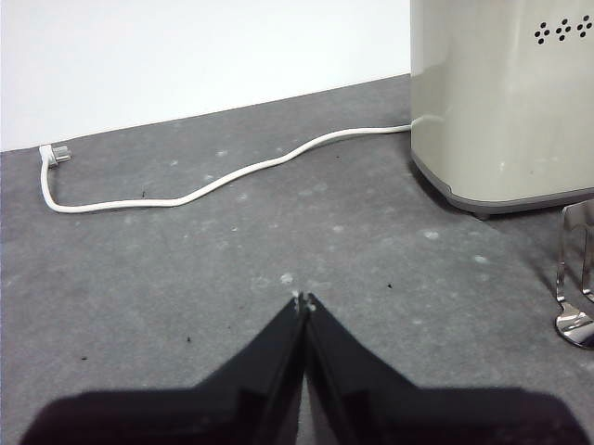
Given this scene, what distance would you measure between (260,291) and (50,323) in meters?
0.165

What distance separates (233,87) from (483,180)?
1.684ft

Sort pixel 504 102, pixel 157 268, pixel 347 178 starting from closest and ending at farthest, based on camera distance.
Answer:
1. pixel 504 102
2. pixel 157 268
3. pixel 347 178

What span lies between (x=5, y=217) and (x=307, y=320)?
53.1 centimetres

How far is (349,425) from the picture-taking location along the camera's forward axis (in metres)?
0.069

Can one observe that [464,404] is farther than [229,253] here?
No

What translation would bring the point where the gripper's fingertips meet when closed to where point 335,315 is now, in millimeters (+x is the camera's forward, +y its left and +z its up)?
(158, -22, -37)

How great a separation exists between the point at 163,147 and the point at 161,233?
0.805 ft

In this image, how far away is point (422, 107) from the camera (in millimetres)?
372

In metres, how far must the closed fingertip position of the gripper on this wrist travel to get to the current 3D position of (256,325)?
0.170

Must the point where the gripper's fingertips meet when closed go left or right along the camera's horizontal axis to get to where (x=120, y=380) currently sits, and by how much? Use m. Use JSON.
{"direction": "left", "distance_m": 0.118}

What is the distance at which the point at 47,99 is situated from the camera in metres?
0.679

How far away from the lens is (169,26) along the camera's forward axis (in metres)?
0.658

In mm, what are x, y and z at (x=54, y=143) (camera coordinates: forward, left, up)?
(717, 423, 135)

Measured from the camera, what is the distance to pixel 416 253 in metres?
0.333

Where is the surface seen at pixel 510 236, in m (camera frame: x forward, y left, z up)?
(0.334, -0.163, -0.011)

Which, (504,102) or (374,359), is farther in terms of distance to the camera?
(504,102)

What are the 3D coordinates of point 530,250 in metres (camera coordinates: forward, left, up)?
(0.316, -0.169, -0.021)

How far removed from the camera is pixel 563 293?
0.911ft

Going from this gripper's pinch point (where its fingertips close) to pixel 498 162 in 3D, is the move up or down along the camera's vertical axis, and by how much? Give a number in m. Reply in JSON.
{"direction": "up", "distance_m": 0.072}

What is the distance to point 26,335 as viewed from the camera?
1.057ft

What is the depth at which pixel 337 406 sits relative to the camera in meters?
0.078

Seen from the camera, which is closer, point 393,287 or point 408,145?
point 393,287

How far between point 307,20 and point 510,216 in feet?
1.643

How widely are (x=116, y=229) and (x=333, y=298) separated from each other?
0.847 feet

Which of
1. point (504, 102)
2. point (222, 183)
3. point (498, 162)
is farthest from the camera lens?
point (222, 183)

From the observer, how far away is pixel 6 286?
38.1cm
